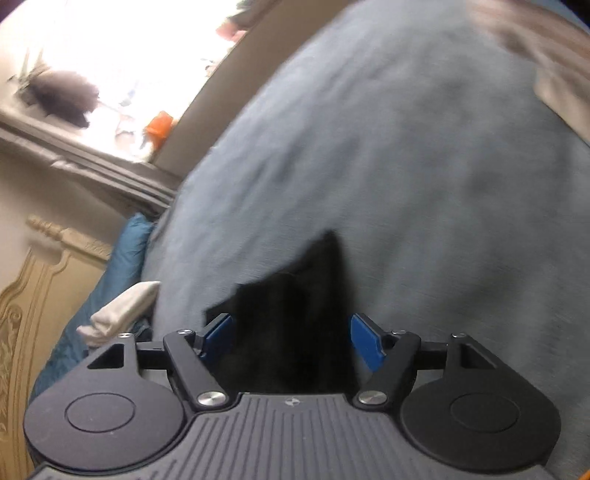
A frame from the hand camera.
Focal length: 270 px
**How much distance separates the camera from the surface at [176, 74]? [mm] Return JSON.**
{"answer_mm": 1486}

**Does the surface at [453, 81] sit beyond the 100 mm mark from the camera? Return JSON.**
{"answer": true}

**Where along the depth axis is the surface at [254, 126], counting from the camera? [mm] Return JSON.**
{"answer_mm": 557}

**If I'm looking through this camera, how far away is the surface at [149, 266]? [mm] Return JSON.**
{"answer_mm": 921}

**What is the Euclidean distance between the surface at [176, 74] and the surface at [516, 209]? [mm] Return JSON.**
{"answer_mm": 2059}

